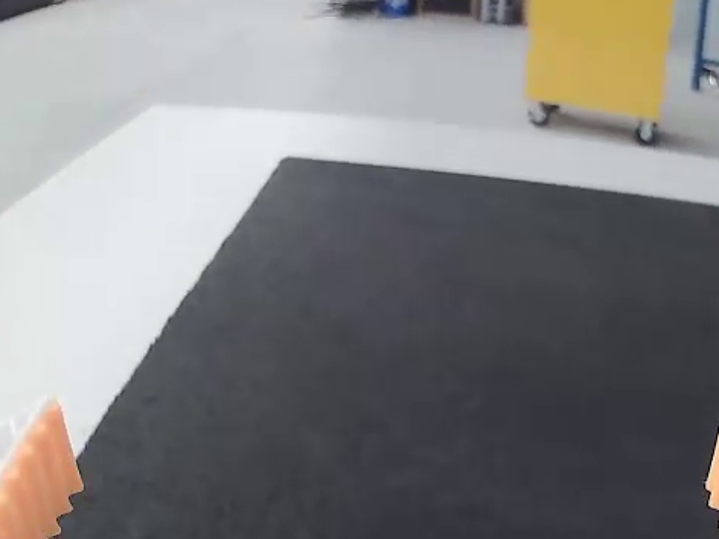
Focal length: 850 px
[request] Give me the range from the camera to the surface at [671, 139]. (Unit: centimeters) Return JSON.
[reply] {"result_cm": 392.8}
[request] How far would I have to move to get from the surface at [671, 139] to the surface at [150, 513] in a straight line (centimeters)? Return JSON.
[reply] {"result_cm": 398.4}
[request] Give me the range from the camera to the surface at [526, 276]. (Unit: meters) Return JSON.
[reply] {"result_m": 0.663}
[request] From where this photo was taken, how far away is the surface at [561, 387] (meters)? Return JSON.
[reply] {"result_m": 0.515}
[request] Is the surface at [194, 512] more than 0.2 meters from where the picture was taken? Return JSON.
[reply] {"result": true}
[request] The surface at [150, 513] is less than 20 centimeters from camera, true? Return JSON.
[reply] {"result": false}
